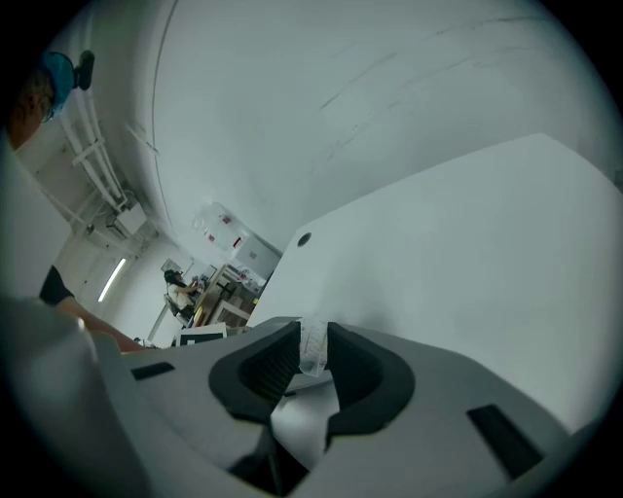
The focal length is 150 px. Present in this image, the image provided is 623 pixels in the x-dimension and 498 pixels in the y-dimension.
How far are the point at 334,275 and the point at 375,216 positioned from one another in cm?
17.8

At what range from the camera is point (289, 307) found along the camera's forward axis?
354mm

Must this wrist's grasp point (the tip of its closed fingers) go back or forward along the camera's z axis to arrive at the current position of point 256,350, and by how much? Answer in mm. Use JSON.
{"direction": "back", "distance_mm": 45}

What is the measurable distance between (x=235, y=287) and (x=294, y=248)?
14.328 feet

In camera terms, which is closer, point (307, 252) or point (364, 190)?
point (307, 252)

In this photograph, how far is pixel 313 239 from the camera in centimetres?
48.9

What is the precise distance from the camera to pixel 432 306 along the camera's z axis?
0.15 m

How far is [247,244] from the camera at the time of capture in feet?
4.19

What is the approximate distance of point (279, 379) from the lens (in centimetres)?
6.9

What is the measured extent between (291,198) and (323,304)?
69.6cm

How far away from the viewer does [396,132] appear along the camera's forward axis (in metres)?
0.39

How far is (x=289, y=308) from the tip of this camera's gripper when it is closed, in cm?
26.8

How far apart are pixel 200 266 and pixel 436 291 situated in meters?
6.05

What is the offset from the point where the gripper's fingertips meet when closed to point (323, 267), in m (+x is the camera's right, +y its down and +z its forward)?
(0.034, -0.007, 0.256)

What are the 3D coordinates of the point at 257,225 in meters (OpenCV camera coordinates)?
(-0.470, -0.208, 1.195)

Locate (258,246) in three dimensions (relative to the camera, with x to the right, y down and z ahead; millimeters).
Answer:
(-517, -29, 1347)

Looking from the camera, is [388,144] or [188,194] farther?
[188,194]

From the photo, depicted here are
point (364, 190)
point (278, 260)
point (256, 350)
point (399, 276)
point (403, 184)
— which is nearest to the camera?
point (256, 350)

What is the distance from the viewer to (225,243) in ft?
3.97

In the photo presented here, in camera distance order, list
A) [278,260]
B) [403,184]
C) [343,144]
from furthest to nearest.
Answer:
[278,260] > [343,144] > [403,184]

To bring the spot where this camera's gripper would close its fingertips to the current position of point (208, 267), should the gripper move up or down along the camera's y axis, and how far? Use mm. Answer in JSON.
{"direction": "down", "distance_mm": 458}

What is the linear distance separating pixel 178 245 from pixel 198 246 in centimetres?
219.5

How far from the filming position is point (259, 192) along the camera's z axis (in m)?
0.87

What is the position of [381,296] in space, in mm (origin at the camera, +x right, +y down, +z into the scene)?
(108, 74, 216)

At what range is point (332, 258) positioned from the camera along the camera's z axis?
0.36 metres

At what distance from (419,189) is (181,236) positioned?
4.13m

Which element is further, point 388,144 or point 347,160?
point 347,160
